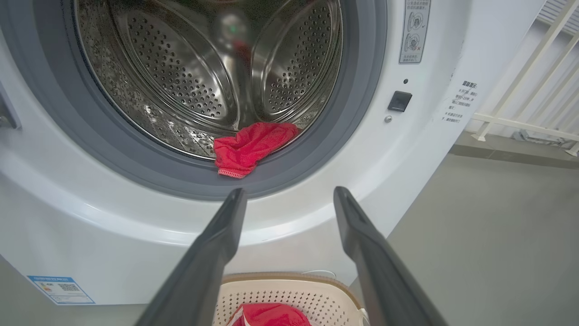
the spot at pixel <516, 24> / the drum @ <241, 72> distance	459 millimetres
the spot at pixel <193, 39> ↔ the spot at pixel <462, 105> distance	482 millimetres
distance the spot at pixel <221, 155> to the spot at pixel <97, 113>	144 millimetres
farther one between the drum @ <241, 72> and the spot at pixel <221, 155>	the drum @ <241, 72>
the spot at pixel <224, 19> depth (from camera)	429 millimetres
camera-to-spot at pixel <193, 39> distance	450 millimetres
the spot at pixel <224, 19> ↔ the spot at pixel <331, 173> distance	373 millimetres
